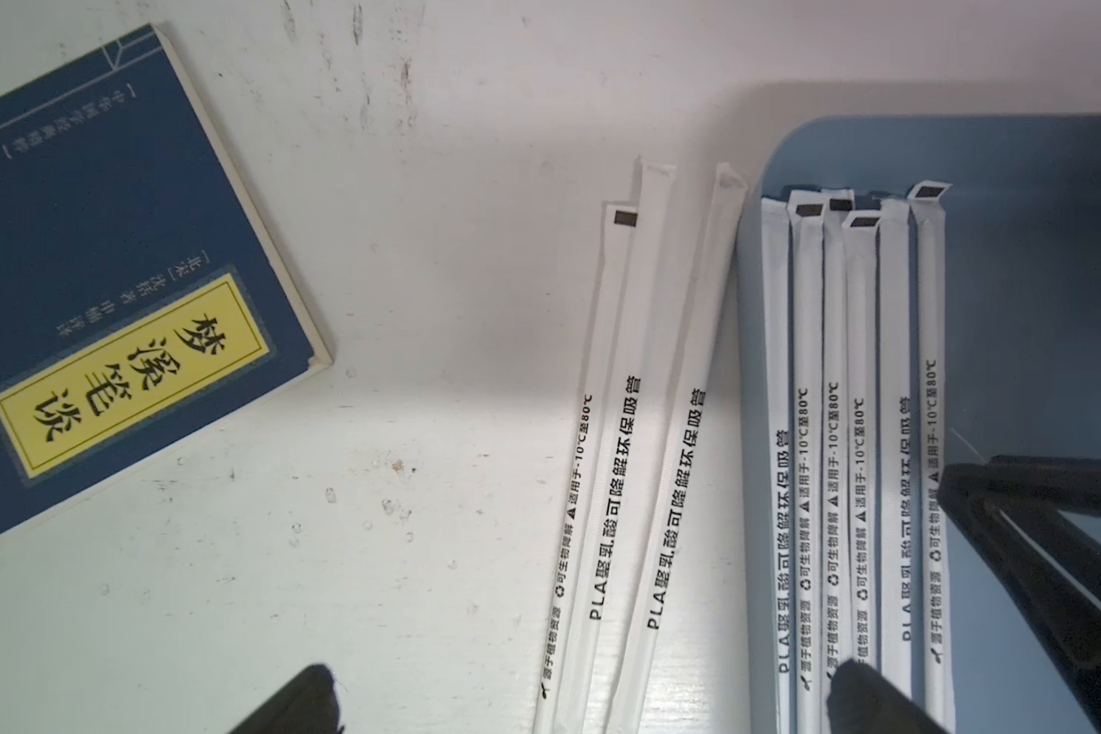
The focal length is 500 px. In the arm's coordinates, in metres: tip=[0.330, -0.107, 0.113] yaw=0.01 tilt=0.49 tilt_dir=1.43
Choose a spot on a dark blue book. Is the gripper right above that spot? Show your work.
Dark blue book: at (87, 278)
Where the gripper would land: (578, 548)
Error right in the image: about -0.175 m
Error up in the image: about 0.097 m
Image right, in the arm's axes = (cos(yaw), sin(yaw)) = (cos(0.01), sin(0.01)) = (1.000, 0.010)
Image up, in the arm's axes = (-sin(yaw), cos(yaw)) = (-0.010, 1.000)
Move = error right * image right + error up * image up = -0.175 * (1.000, 0.010) + 0.097 * (-0.010, 1.000) = (-0.176, 0.095) m
Goal = tip + move = (0.330, -0.107) + (-0.176, 0.095) = (0.154, -0.012) m
Distance to move = sqrt((-0.176)^2 + 0.095^2) = 0.200 m
Lined up (within 0.02 m)? 0.200 >= 0.02, so no
